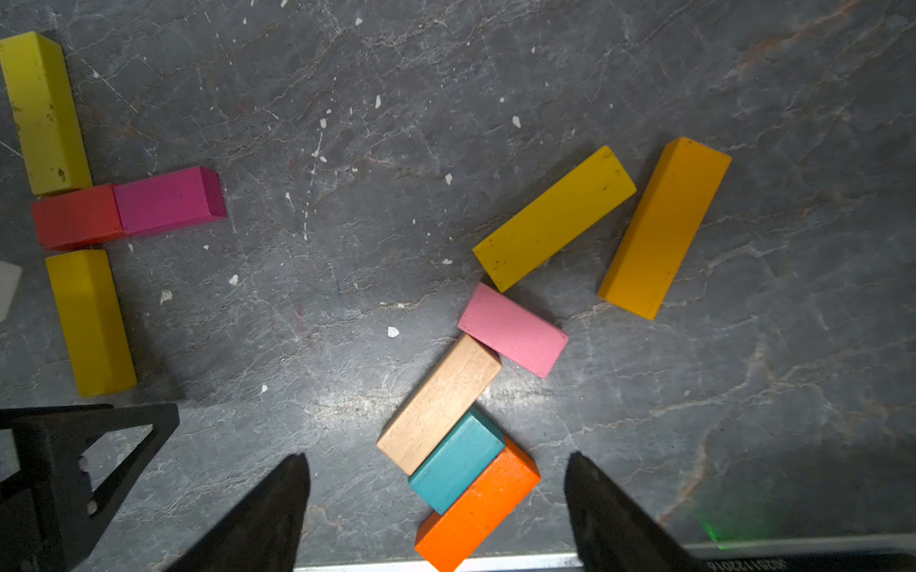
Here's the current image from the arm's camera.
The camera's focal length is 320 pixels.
Need depth of the yellow block @ x=692, y=168 from the camera. A rough figure will do. Tell me briefly.

7 inches or so.

State the lateral offset of the yellow block @ x=692, y=168 with respect to the gripper tips. A rough figure will do. Tell me briefly.

It comes to 5 inches right.

Report the distance the pink block @ x=497, y=322 lies ahead of the fingertips along the gripper's heading. A rough figure will do. Tell me briefly.

4 inches in the pointing direction.

I'm aiming for the pink block @ x=497, y=322: left or right from here? Tell me briefly.

Easy: right.

